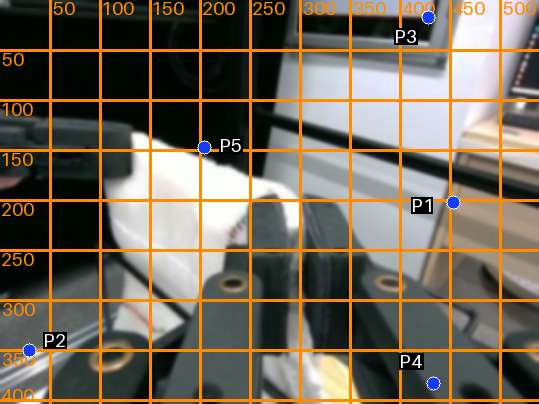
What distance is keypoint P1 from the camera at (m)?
1.229 m
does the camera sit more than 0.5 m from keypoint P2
yes
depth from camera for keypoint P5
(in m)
1.567 m
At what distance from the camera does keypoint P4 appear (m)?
0.049 m
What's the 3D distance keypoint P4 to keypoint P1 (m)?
1.320 m
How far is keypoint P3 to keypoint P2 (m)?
1.657 m
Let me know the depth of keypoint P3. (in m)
1.091 m
